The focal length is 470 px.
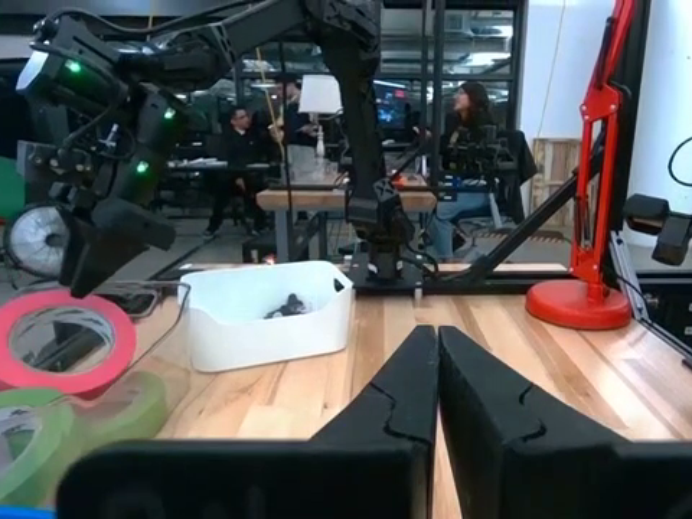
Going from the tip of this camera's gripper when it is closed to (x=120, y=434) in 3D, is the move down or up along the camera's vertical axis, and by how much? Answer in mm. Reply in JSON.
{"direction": "down", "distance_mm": 125}

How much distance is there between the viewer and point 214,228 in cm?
455.6

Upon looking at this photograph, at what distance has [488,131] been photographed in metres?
2.169

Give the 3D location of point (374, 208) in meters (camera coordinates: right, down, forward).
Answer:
(0.044, -0.078, 0.714)

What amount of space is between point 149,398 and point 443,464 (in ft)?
0.881

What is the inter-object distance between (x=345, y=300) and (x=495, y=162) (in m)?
1.714

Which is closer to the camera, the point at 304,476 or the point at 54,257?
the point at 304,476

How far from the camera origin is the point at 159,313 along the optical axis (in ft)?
2.348

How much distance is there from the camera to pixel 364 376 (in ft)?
1.675

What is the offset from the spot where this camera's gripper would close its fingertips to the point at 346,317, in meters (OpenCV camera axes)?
(-0.019, 0.051, 0.465)

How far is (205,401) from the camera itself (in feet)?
1.570

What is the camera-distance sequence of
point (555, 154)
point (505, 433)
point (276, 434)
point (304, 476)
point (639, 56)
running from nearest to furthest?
point (304, 476) → point (505, 433) → point (276, 434) → point (639, 56) → point (555, 154)

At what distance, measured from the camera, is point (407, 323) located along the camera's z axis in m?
0.647

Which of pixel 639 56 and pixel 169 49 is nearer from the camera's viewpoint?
pixel 169 49

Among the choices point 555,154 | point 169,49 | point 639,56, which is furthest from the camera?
point 555,154

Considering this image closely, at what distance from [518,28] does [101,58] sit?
4.787 metres

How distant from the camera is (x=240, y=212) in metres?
4.477

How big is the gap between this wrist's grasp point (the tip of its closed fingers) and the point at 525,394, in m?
0.039

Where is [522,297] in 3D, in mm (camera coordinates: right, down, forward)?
(288, 62, 735)

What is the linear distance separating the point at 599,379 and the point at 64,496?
54.3cm

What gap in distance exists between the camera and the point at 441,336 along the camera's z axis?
0.097 m

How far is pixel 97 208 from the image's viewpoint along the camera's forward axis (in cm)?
43.1

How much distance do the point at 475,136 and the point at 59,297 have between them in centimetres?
208.0

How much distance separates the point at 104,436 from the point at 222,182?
165.08 inches

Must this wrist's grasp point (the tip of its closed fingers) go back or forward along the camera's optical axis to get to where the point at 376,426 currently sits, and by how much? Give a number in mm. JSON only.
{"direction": "back", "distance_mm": 47}

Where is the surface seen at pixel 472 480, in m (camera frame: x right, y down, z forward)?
(0.021, 0.036, 0.074)

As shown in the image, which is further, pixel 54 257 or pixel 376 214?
pixel 54 257
